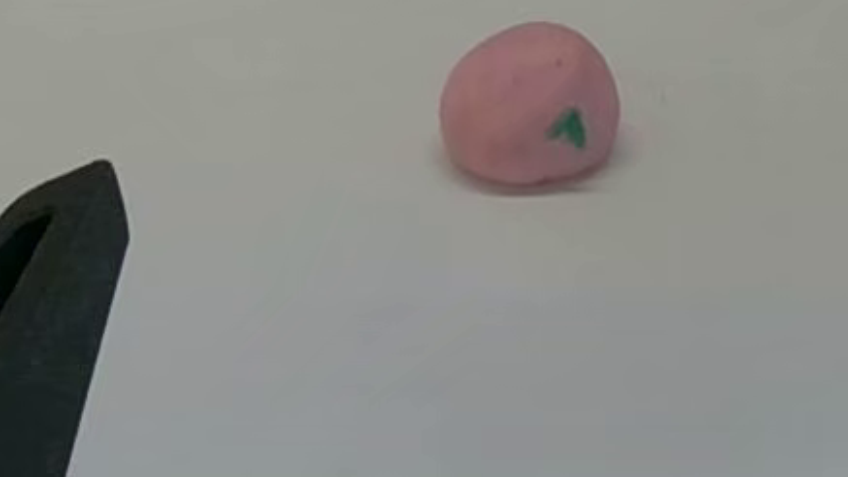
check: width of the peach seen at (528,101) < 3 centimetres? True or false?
false
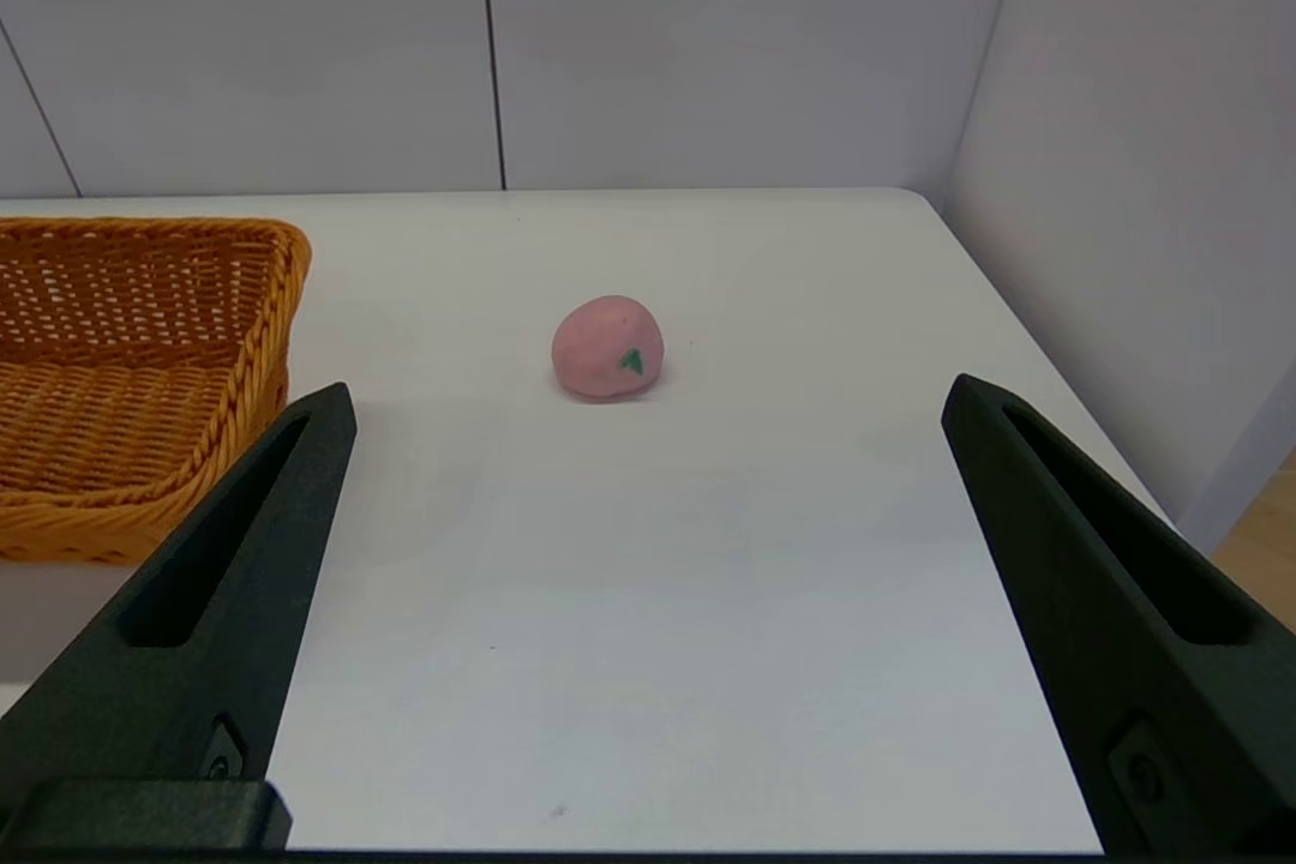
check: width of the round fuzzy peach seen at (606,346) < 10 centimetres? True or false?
true
